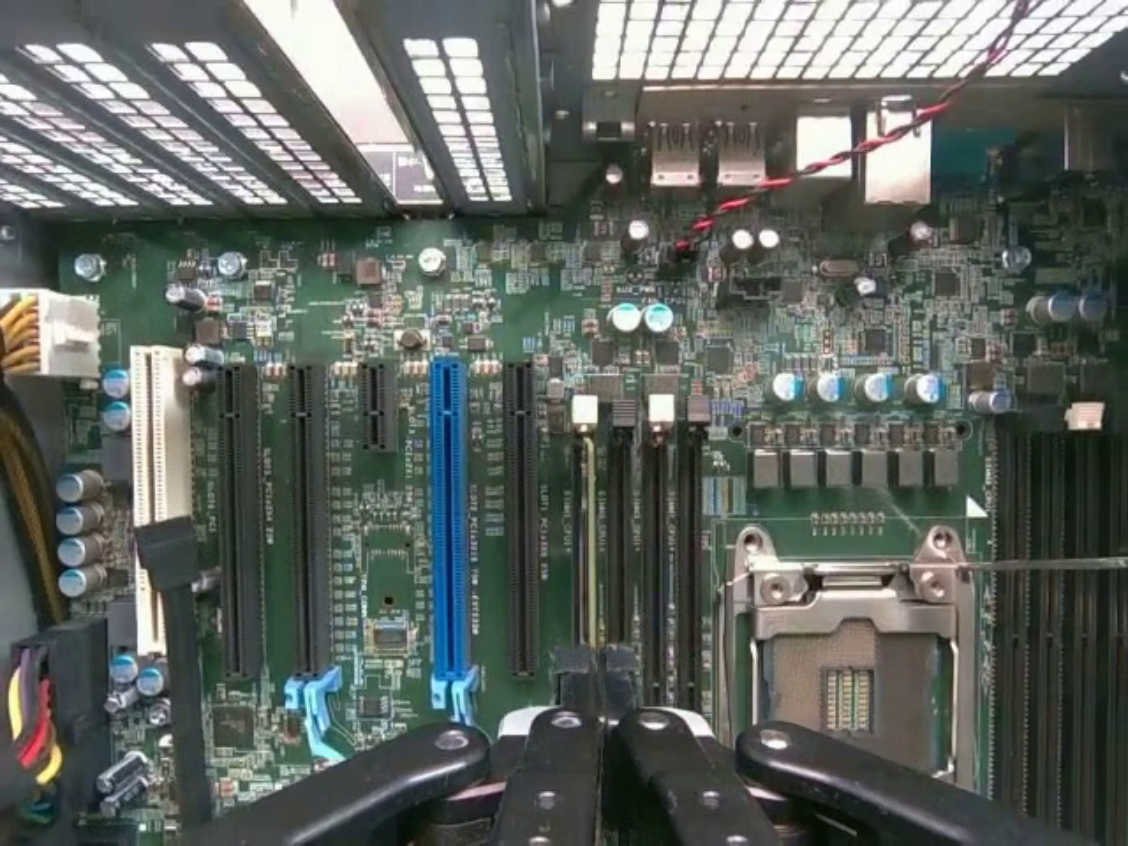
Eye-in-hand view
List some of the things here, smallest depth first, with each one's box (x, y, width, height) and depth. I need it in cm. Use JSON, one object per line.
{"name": "white power connector", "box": [0, 289, 100, 90], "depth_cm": 18.6}
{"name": "white expansion slot", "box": [130, 345, 62, 311], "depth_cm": 18.9}
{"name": "black expansion slot", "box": [287, 365, 44, 310], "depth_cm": 19.2}
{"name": "black cable", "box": [160, 585, 52, 243], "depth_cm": 19.3}
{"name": "blue expansion slot", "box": [430, 360, 48, 364], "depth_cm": 19.4}
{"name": "green motherboard", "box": [60, 187, 1068, 624], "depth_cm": 19.4}
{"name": "black expansion slot", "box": [502, 361, 37, 316], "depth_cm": 19.5}
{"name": "black expansion slot", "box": [358, 361, 40, 92], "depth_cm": 19.6}
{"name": "black expansion slot", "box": [217, 363, 46, 317], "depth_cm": 19.8}
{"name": "black memory slot", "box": [992, 421, 39, 390], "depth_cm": 19.9}
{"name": "black memory slot", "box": [642, 439, 26, 268], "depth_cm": 19.9}
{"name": "black memory slot", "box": [675, 425, 30, 285], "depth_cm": 20.0}
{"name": "black memory slot", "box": [1028, 434, 38, 391], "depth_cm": 20.0}
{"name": "black expansion slot", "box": [606, 400, 32, 243], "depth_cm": 20.0}
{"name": "black memory slot", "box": [571, 439, 16, 204], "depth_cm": 20.1}
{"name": "black memory slot", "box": [1063, 434, 44, 401], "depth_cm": 20.1}

